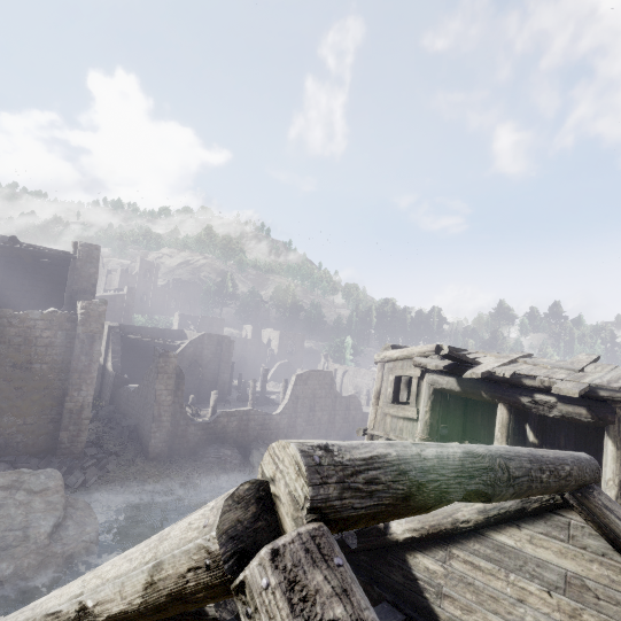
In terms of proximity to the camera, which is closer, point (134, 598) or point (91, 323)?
point (134, 598)

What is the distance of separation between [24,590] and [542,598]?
1637cm

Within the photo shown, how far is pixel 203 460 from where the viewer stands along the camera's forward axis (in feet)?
84.7

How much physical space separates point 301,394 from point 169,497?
46.9ft

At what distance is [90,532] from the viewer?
15165 millimetres

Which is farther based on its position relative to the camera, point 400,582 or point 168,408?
point 168,408

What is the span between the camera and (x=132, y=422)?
26794 mm

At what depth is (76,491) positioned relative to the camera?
19456 mm

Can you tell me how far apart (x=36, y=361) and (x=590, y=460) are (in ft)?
80.2

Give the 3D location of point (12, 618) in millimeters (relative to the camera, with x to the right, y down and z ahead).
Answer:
(-3026, 3142, 3692)

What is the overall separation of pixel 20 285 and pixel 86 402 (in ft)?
40.9

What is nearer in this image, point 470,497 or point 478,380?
point 470,497

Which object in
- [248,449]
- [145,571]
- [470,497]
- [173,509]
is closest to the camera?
[145,571]

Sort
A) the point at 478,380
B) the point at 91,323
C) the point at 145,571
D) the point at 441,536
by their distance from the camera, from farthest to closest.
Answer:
the point at 91,323 → the point at 478,380 → the point at 441,536 → the point at 145,571

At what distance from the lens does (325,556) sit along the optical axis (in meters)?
1.42

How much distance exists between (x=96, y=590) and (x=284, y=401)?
30.7m

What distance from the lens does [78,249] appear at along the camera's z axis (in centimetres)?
2554

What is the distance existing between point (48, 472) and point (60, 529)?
2529mm

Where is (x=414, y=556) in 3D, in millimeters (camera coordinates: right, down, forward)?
(1663, 3921, 5612)

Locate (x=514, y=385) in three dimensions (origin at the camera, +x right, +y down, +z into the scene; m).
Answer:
(5.08, 1.89, 8.89)

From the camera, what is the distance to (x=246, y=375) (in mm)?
62894

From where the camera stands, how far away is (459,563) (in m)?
5.14

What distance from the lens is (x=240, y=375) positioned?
47904 mm
